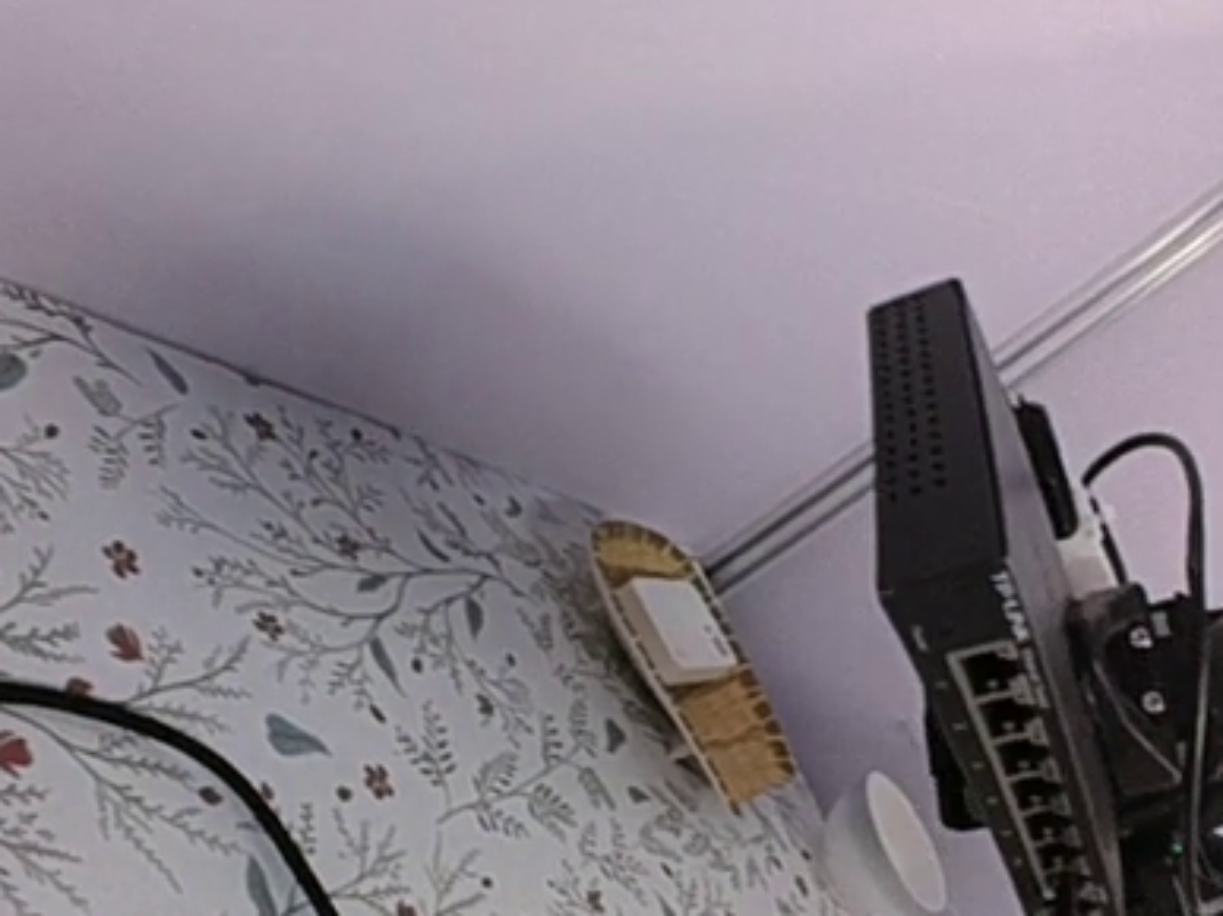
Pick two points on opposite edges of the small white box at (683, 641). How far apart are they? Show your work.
True size ≈ 7.7 cm
Edge pixels: (648, 578), (705, 680)
Apparent size = √((705 − 648)² + (680 − 578)²) = 117 px
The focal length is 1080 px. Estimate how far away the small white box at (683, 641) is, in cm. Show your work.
Distance from the camera = focal length × true size / apparent size = 1080 × 7.7 / 117 = 71.1 cm
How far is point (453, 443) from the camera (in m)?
0.679
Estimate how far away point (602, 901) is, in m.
0.522
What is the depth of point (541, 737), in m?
0.568
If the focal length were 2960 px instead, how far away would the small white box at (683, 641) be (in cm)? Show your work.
Distance from the camera = focal length × true size / apparent size = 2960 × 7.7 / 117 = 194.8 cm
